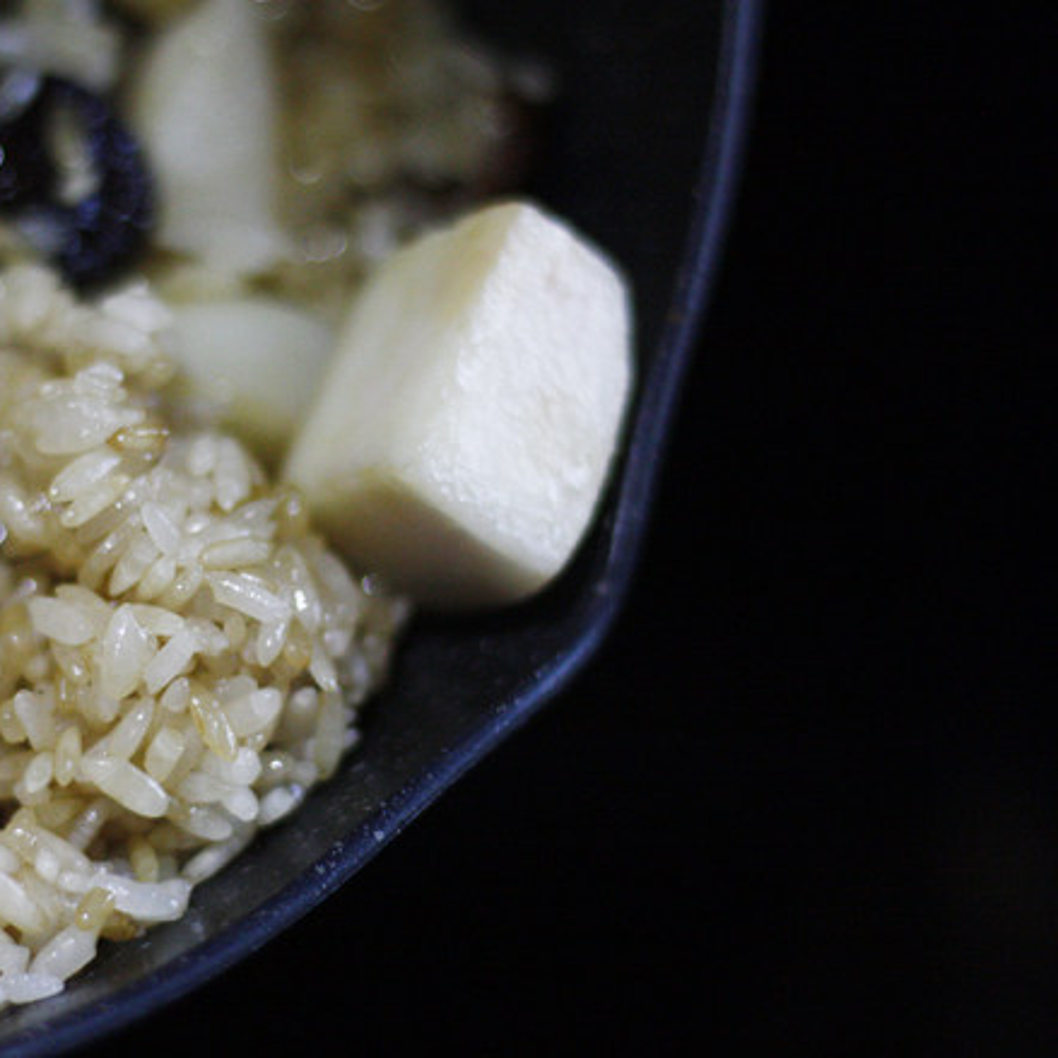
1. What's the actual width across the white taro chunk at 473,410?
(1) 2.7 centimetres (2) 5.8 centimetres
(1) 2.7 centimetres
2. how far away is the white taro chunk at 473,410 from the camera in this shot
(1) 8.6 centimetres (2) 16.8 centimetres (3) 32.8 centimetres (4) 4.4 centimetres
(2) 16.8 centimetres
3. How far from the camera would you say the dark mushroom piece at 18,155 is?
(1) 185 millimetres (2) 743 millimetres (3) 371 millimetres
(1) 185 millimetres
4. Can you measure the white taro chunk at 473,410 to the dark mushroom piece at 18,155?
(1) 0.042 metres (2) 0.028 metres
(1) 0.042 metres
